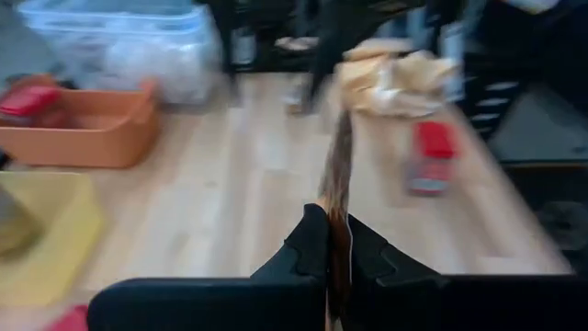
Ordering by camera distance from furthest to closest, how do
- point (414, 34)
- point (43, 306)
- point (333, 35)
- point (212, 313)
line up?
point (414, 34) → point (43, 306) → point (333, 35) → point (212, 313)

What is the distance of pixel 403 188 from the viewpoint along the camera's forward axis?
16.69 inches

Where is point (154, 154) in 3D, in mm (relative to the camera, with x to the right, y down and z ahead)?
(-221, -22, 462)

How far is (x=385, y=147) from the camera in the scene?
48.5 cm

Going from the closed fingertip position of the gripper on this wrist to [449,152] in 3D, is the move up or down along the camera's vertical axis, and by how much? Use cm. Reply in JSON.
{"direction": "up", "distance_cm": 3.9}

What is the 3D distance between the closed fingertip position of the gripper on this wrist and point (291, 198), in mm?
298

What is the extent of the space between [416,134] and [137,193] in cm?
38.3

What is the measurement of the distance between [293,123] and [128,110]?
28.4 centimetres

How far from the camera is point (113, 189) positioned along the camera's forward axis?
0.409 m

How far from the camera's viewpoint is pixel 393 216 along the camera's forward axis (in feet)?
1.274

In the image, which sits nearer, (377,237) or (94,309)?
(94,309)

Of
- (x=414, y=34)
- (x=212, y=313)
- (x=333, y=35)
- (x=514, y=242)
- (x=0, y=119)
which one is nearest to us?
(x=212, y=313)

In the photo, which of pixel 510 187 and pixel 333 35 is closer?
pixel 333 35

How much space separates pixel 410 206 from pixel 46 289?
16.45 inches

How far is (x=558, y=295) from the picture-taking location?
0.114ft

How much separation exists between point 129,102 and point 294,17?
35.4cm

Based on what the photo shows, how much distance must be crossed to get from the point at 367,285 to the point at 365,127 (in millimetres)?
485

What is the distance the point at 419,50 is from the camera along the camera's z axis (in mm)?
631

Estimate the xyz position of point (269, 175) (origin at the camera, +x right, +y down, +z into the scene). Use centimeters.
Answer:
(-4.0, 0.9, 43.7)

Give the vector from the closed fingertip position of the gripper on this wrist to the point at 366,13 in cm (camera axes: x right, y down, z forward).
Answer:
(3.4, -11.8, 7.9)

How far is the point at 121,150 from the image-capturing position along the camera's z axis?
0.411 metres

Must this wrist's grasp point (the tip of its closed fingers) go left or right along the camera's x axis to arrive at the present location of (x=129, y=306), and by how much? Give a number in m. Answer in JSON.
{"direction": "left", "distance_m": 0.031}

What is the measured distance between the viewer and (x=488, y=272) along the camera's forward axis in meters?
0.334

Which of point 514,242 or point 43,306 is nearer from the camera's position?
point 43,306

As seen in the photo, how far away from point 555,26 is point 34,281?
925 mm

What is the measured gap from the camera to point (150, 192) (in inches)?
16.03

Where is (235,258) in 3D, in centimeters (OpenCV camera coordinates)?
(-7.0, 10.3, 34.1)
